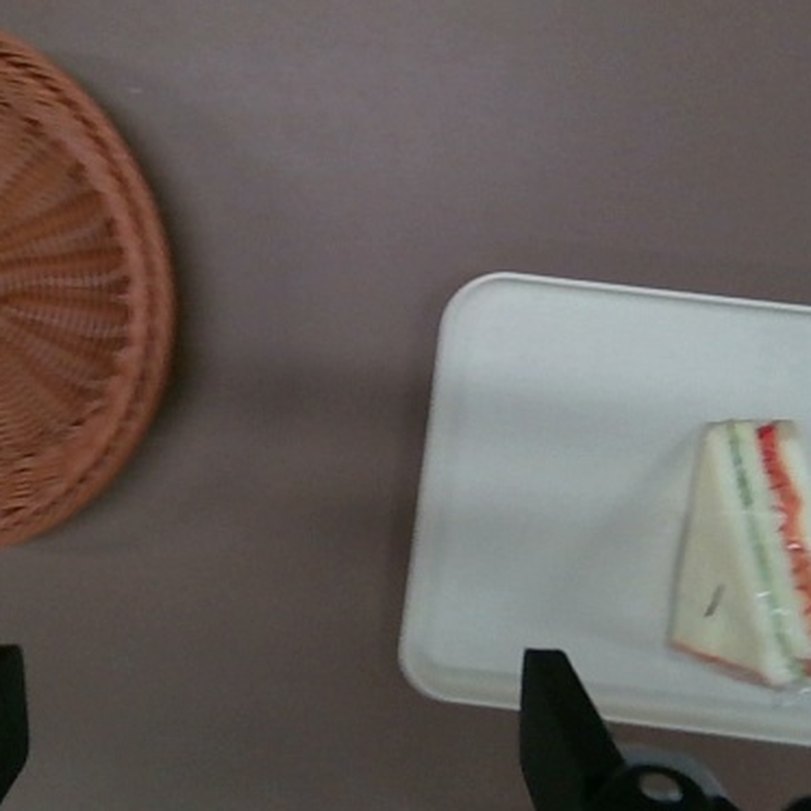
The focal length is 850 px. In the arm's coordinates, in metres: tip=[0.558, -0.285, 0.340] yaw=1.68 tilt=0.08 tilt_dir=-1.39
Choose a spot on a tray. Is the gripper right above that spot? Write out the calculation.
Tray: pixel (555, 488)
Where the gripper would land: (362, 378)
Error right in the picture ~ 0.113 m
Error up in the picture ~ -0.067 m
Picture right, in the arm's axes = (cos(yaw), sin(yaw)) = (cos(1.68), sin(1.68)) = (-0.109, 0.994)
Picture up, in the arm's axes = (-sin(yaw), cos(yaw)) = (-0.994, -0.109)
Move = error right * picture right + error up * picture up = 0.113 * (-0.109, 0.994) + (-0.067) * (-0.994, -0.109) = (0.054, 0.120) m
Goal = tip + move = (0.558, -0.285) + (0.054, 0.120) = (0.612, -0.165) m
Length of the move = sqrt(0.054**2 + 0.120**2) = 0.132 m
Lined up (within 0.02 m)? 0.132 >= 0.02, so no
